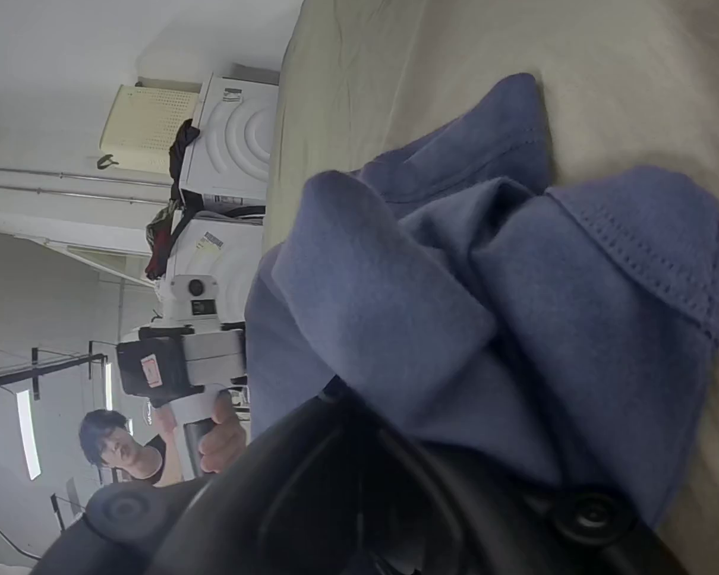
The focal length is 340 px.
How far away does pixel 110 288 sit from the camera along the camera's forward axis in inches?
121.26

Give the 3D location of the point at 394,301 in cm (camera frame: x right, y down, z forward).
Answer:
(0.6, 0.3, 6.3)

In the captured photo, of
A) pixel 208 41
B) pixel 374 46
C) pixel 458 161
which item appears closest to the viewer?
pixel 458 161

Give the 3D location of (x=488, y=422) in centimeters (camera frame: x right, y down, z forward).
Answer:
(2.4, 2.7, 5.9)

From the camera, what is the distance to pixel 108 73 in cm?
116.1

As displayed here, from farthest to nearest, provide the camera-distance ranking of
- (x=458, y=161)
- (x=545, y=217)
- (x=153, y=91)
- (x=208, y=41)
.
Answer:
(x=153, y=91) > (x=208, y=41) > (x=458, y=161) > (x=545, y=217)

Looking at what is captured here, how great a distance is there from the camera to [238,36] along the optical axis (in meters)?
1.067

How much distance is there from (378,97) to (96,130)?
2.435 m

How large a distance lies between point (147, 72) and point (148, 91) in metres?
0.116

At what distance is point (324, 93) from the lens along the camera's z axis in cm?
31.0

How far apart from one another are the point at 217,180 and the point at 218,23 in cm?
66.4

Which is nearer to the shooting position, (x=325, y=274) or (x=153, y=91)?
(x=325, y=274)

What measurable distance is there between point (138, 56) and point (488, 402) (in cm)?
182.2

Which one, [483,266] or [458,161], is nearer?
[483,266]

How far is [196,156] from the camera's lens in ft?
3.632

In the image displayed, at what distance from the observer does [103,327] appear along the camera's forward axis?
304.0cm

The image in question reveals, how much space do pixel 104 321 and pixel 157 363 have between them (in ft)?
12.873

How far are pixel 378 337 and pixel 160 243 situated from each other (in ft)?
4.097

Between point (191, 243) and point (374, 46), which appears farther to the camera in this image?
point (191, 243)

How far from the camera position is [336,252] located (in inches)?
2.66

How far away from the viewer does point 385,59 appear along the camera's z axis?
0.524 feet

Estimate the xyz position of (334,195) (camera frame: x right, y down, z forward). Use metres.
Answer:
(-0.005, -0.019, 0.068)

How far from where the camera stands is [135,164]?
4.331 ft
